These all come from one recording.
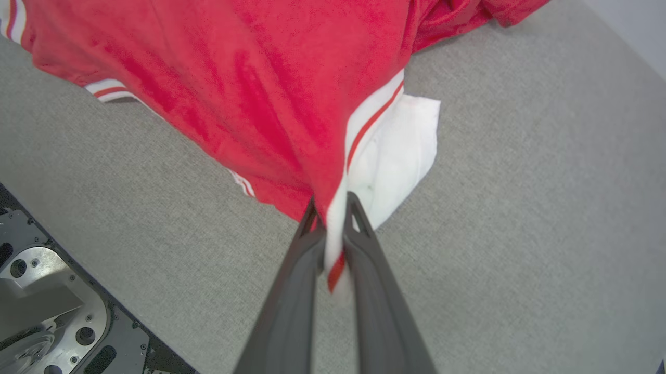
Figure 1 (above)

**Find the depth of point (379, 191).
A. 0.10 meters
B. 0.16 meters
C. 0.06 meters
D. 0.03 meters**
B

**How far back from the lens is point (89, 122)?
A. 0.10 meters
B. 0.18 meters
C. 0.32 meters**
B

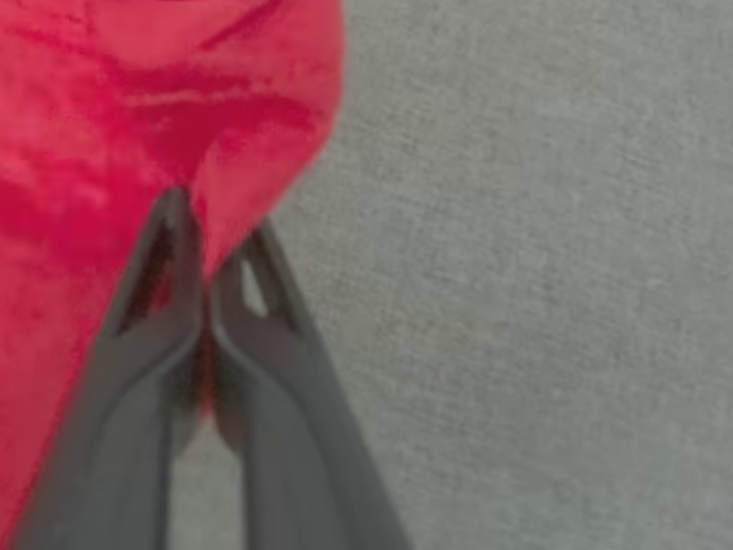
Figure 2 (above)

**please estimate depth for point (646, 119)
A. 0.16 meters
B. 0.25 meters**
B

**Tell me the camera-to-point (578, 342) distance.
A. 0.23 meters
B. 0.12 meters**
A

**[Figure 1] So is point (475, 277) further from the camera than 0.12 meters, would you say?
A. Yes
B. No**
A

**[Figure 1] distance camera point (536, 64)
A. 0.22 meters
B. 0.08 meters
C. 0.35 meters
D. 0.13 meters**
A

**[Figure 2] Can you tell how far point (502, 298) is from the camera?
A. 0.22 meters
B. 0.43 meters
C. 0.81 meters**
A

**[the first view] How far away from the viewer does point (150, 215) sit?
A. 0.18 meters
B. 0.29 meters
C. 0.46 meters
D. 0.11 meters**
A

